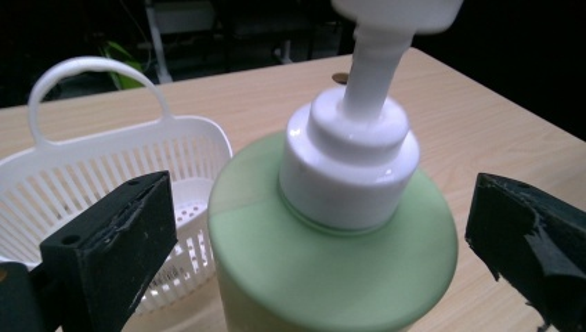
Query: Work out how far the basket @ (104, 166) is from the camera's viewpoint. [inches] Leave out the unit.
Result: 9.5
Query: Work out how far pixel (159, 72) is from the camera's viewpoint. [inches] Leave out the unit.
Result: 65.4
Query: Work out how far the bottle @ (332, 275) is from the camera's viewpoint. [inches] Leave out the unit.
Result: 3.2
